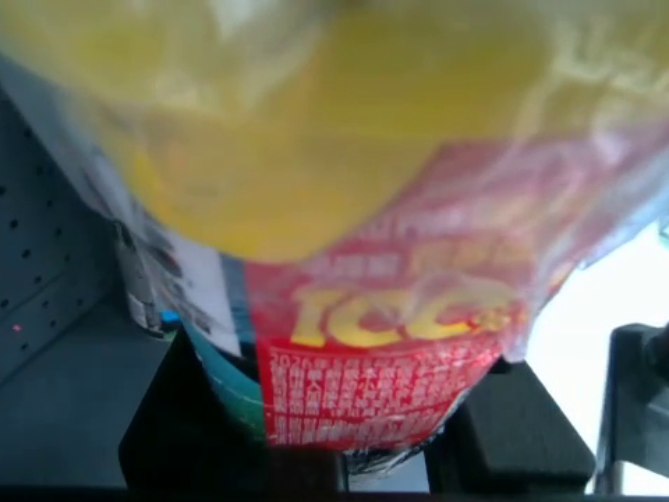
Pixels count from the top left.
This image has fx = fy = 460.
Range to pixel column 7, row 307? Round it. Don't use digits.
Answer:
Twenty-eight centimetres
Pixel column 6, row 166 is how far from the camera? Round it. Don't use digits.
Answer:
Twenty-four centimetres
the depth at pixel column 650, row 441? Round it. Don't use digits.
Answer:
Fifty-two centimetres
